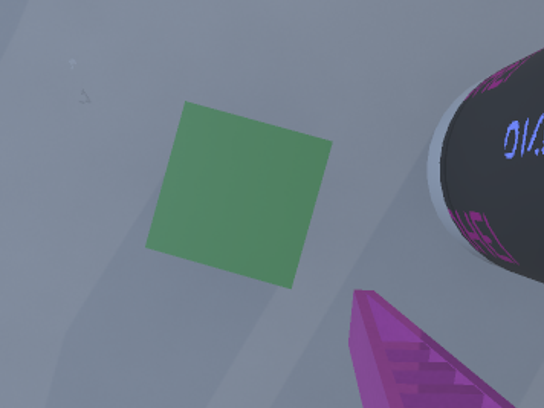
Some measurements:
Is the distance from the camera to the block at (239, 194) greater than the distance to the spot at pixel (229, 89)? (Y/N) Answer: N
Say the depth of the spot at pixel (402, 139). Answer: approximately 7.6 inches
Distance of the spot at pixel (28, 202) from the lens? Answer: approximately 7.7 inches
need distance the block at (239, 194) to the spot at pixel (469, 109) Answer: approximately 2.2 inches
